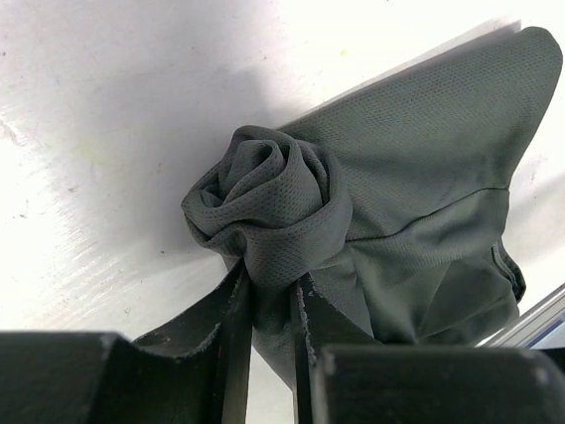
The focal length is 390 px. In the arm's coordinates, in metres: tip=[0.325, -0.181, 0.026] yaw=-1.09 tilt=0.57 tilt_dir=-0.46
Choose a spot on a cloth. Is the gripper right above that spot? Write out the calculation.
Cloth: at (377, 195)
Where the gripper would land: (257, 247)
Error right in the picture ~ 0.052 m
Error up in the picture ~ 0.017 m
Picture right, in the arm's axes = (cos(yaw), sin(yaw)) = (cos(-1.09), sin(-1.09)) = (0.462, -0.887)
Picture up, in the arm's axes = (-sin(yaw), cos(yaw)) = (0.887, 0.462)
Move = error right * picture right + error up * picture up = 0.052 * (0.462, -0.887) + 0.017 * (0.887, 0.462) = (0.039, -0.038) m
New position = tip + move = (0.325, -0.181) + (0.039, -0.038) = (0.364, -0.219) m
Length of the move = sqrt(0.039**2 + (-0.038)**2) = 0.054 m
Lined up (within 0.02 m)? 0.054 >= 0.02, so no
